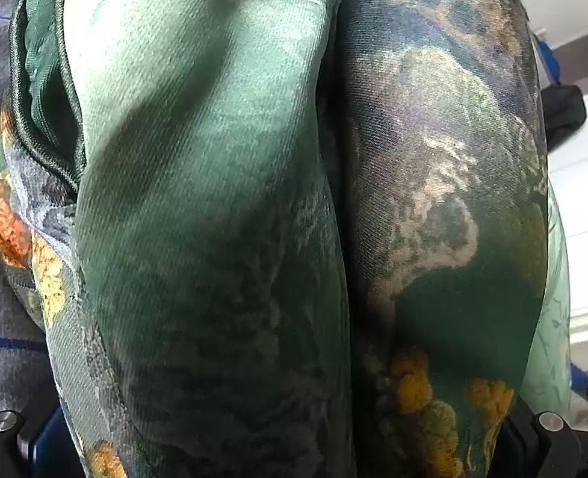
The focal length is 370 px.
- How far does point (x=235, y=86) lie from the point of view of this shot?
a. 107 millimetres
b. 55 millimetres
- b.
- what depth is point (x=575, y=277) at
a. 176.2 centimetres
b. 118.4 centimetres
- a.
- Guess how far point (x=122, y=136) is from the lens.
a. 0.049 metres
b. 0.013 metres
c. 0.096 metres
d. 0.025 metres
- a.
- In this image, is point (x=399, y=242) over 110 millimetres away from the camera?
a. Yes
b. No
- b.
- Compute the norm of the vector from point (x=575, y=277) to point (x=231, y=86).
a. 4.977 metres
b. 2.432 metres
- b.
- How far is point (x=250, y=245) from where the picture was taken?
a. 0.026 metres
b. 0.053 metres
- b.
